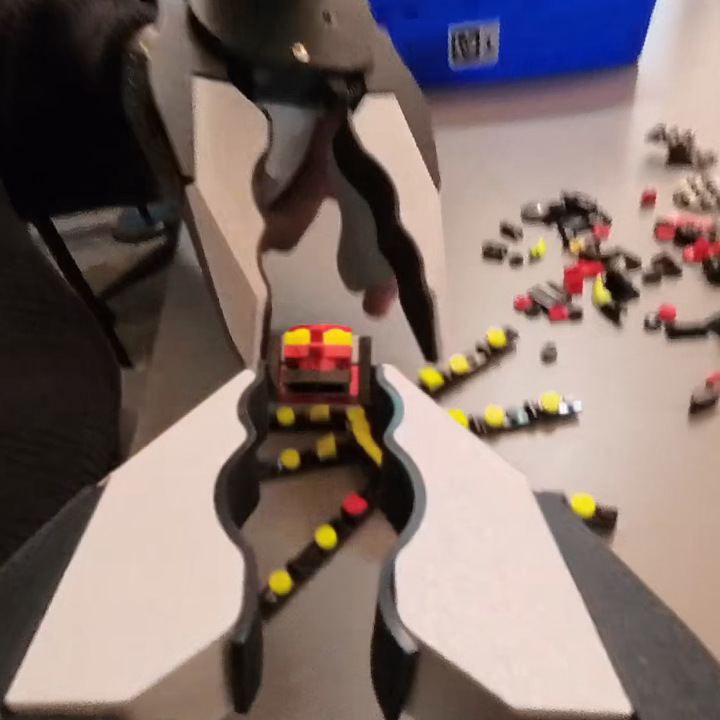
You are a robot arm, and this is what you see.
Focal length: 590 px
Input: At what distance from the camera does the spot at pixel 70,207 appear?
Output: 412 mm from the camera.
Input: Tell me the distance between the camera and the spot at pixel 389,12.
Output: Approximately 508 mm.
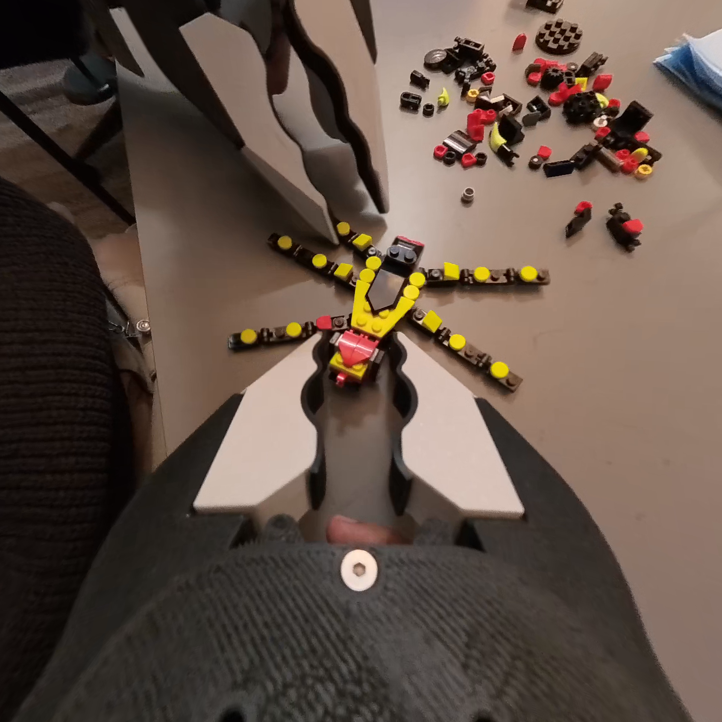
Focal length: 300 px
Input: At what distance from the camera does the spot at pixel 70,61 appear?
Output: 1300 mm from the camera.
Input: Tell me the distance between the camera and the spot at pixel 575,282.
Output: Approximately 170 mm.
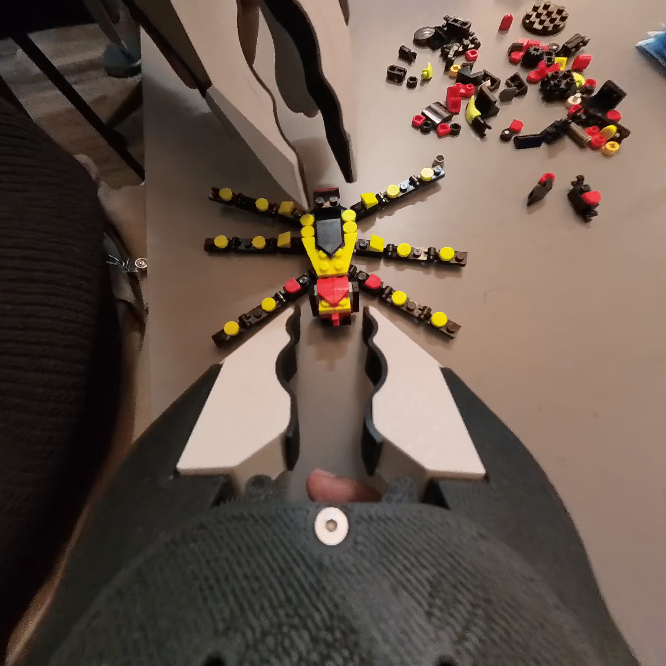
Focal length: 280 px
Input: At what distance from the camera does the spot at pixel 609,322 appear?
Output: 153 mm from the camera.
Input: Tell me the distance between the camera and the spot at pixel 489,475.
Output: Approximately 62 mm.
